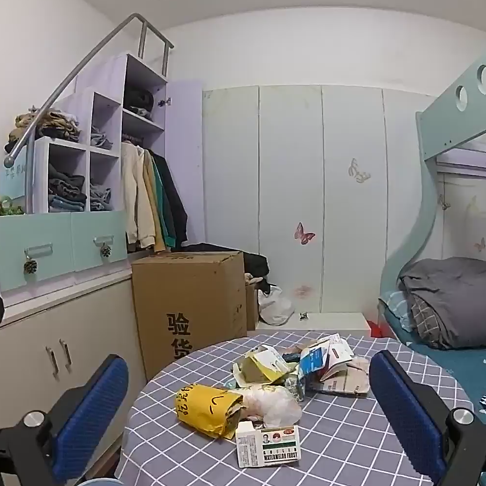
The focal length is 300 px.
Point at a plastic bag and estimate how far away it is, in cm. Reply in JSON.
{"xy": [275, 309], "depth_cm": 165.6}
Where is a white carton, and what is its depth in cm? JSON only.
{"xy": [259, 447], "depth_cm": 30.7}
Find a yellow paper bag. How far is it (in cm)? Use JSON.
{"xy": [210, 410], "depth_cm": 35.1}
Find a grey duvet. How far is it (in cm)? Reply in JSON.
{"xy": [465, 302], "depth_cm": 105.0}
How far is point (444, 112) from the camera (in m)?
1.105
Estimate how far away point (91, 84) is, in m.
1.289
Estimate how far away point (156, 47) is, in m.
1.721
